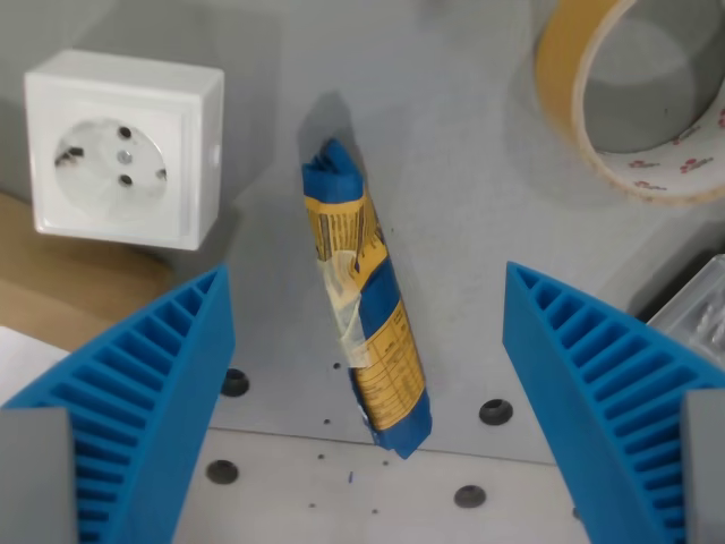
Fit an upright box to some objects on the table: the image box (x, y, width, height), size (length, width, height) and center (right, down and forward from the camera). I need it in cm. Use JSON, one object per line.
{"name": "white power socket", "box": [25, 50, 199, 199], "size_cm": [6.3, 6.2, 4.7], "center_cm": [-8.8, -4.9, 27.0]}
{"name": "blue yellow rolled wrapper", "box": [302, 139, 130, 319], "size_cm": [14.8, 3.0, 3.7], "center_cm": [0.3, 1.5, 31.1]}

